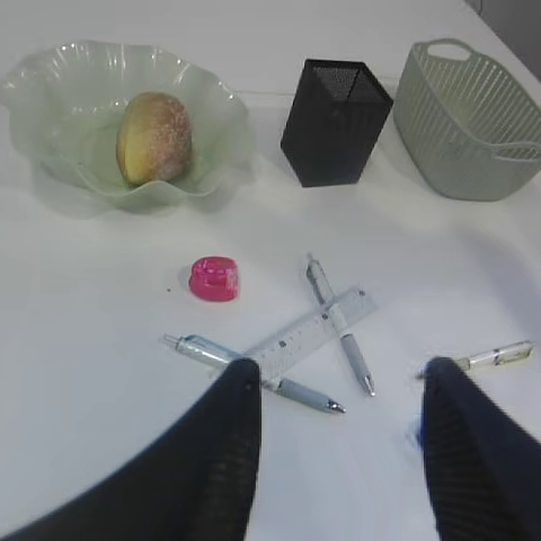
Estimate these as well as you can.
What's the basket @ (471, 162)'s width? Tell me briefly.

The real width of the basket @ (471, 162) is roughly 21.5 centimetres.

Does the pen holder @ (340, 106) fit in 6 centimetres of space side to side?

no

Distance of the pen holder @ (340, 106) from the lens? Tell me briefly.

From the lens, the pen holder @ (340, 106) is about 53.1 centimetres away.

